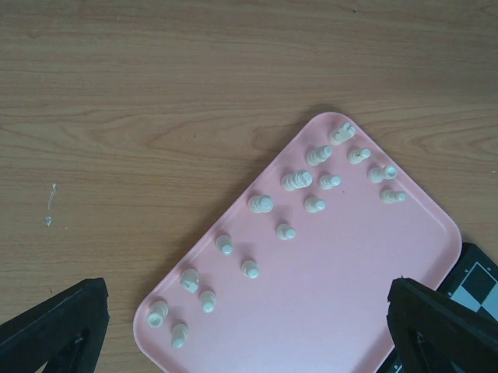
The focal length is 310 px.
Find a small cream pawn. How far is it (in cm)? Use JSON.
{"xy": [387, 196], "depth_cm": 33.1}
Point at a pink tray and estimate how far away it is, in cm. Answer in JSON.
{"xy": [312, 312], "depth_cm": 30.9}
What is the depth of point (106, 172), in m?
0.295
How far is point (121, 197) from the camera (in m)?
0.295
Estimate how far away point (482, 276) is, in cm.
32.5
